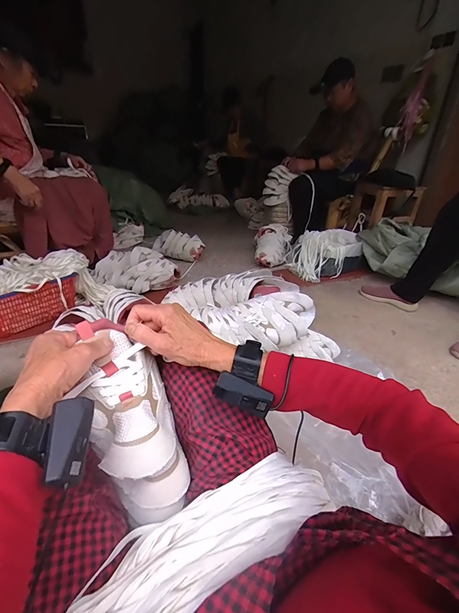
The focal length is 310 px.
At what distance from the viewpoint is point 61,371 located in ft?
1.05

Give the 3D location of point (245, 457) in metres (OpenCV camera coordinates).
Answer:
(0.020, 0.190, 0.392)

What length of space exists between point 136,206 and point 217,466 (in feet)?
6.84

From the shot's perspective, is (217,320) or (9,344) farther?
(9,344)

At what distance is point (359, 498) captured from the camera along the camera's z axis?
73.4 centimetres

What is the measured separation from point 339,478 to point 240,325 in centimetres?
45.8

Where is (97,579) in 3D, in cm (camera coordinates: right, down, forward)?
(-12.9, 26.7, 30.5)

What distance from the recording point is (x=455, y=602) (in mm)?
169

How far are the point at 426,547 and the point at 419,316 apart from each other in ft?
4.66

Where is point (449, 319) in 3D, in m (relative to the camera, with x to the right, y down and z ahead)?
(0.999, 0.059, 1.411)

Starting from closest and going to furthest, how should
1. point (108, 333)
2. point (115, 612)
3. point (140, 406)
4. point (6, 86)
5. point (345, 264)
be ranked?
point (115, 612)
point (140, 406)
point (108, 333)
point (6, 86)
point (345, 264)

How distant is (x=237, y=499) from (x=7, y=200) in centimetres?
137.5

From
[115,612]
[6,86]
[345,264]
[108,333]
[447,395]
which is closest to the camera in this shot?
[115,612]

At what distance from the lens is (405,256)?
1.50 m

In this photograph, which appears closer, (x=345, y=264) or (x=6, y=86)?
(x=6, y=86)

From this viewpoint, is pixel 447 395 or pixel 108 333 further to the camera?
pixel 447 395

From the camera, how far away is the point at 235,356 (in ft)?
1.30

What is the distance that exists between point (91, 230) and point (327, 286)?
1.16 m

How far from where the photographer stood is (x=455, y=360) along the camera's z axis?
1.20 metres

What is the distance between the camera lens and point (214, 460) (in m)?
0.39

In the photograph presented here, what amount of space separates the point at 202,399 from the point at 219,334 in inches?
19.57

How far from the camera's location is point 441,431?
0.943 feet

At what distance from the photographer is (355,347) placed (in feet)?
4.10
